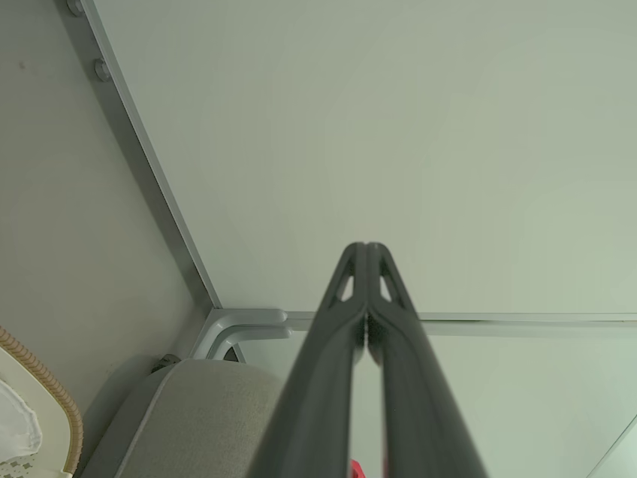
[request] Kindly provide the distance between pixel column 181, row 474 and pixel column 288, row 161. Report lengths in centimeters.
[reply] 54.0 centimeters.
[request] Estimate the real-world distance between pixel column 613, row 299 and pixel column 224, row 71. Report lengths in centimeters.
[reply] 87.7 centimeters.
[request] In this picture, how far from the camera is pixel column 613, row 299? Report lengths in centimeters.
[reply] 69.9 centimeters.
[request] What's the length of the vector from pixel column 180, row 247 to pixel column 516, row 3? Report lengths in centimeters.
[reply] 73.6 centimeters.
